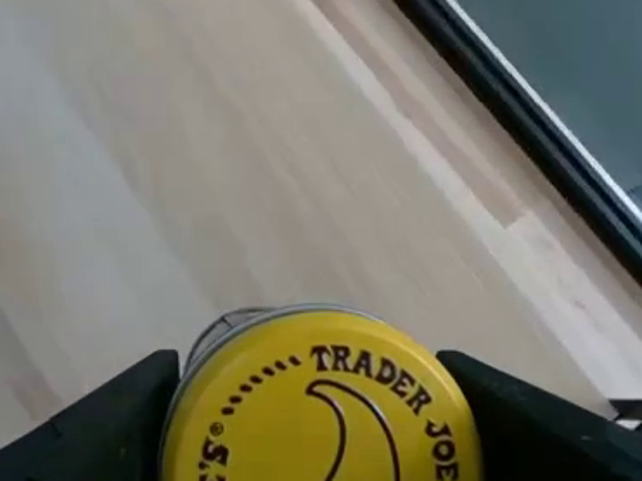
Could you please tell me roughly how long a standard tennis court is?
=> A standard tennis court is about 23.77 metres (78 feet) long.
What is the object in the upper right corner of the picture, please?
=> It is a flat grey-green panel with a black and silver edge.
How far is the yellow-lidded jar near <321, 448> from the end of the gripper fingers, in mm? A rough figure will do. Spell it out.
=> thirty millimetres
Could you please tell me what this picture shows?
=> It shows a round container with a yellow top held between two dark gripper fingers above a light wooden surface.
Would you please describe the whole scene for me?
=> A camera looks down at a pale wooden surface with a visible grain. At the bottom, dark gripper fingers sit on either side of a round container whose yellow top has dark lettering and a curved drawing. In the upper right corner there is a grey-green panel with a black and silver edge.
